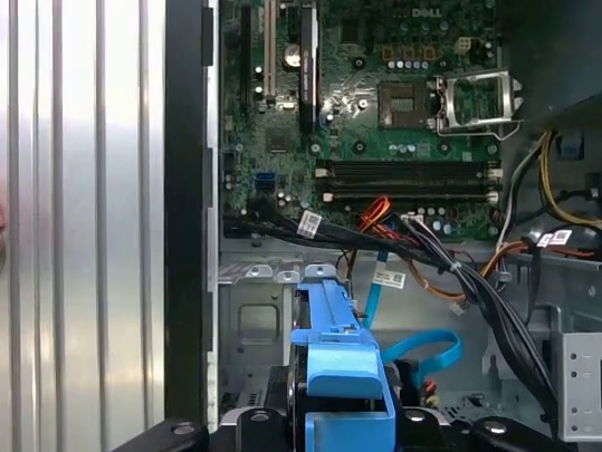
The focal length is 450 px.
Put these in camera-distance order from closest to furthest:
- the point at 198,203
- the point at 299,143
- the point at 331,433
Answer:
the point at 331,433 → the point at 198,203 → the point at 299,143

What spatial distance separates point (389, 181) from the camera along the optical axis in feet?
1.248

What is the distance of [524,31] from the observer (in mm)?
361

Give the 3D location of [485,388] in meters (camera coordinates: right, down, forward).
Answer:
(0.169, 0.149, 0.406)

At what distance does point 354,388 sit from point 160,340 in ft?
1.100

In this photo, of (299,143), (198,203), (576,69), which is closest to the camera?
(198,203)

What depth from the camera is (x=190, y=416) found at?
0.229 meters

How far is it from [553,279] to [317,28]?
0.247m

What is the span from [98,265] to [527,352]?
0.356 metres

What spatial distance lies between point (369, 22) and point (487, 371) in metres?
0.311

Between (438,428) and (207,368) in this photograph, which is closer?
(438,428)

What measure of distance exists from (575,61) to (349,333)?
0.279 m

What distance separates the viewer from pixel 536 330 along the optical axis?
15.53 inches

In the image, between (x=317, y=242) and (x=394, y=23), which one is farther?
(x=394, y=23)

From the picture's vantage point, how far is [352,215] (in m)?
0.386

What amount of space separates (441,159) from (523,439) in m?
0.315

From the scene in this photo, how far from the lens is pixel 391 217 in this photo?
1.152 ft

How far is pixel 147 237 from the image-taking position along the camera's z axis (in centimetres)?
40.5

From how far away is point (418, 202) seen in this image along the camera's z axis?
0.382 metres

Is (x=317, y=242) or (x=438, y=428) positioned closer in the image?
(x=438, y=428)

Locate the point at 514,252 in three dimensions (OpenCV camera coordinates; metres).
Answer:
(0.176, 0.022, 0.364)

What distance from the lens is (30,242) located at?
15.86 inches

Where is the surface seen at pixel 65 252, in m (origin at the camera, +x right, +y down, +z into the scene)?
(-0.215, 0.024, 0.404)
